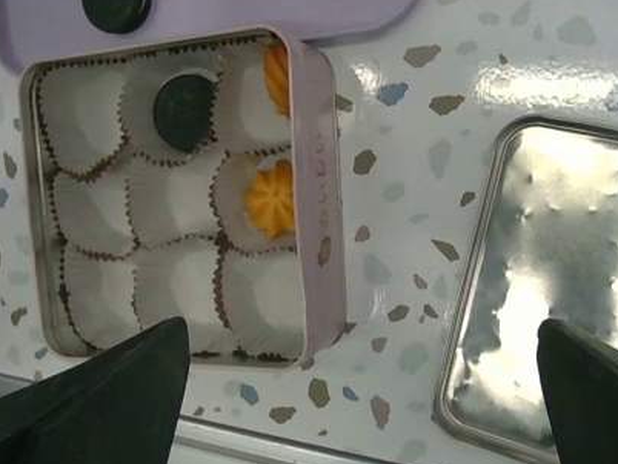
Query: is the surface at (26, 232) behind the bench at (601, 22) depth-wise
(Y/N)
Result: Y
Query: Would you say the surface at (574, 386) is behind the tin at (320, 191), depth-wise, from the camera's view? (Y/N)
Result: N
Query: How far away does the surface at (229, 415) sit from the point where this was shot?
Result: Roughly 0.404 m.
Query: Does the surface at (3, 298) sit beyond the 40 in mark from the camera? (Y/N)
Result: N
